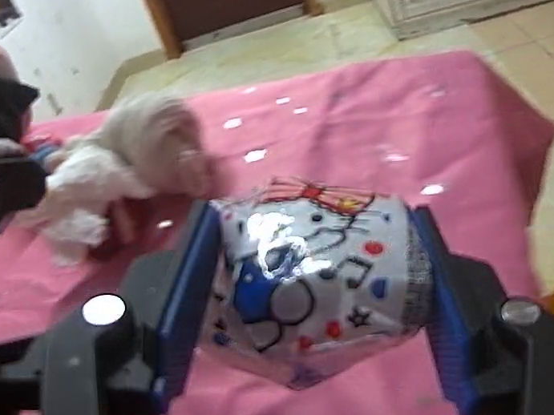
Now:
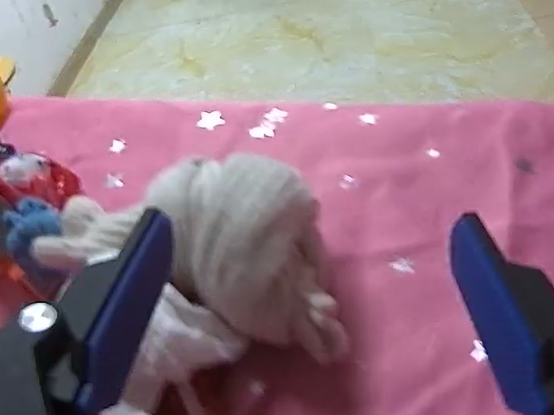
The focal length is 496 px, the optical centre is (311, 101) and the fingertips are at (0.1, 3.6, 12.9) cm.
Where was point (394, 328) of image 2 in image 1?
[243, 181]
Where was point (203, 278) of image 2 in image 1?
[129, 151]
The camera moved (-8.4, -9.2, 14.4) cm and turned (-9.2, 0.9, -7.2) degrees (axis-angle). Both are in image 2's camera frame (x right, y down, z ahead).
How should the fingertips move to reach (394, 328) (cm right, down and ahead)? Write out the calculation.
Match in image 1: (243, 181)
Lens distortion: too large to triangulate
Depth ≈ 17.5 cm
Right of the camera ≈ 3.2 cm
Down from the camera ≈ 8.8 cm
Offset = (right, down, depth) − fingertips = (3.2, 8.8, 17.5) − (0.1, 3.6, 12.9) = (3.1, 5.2, 4.6) cm
Between the fingers? no
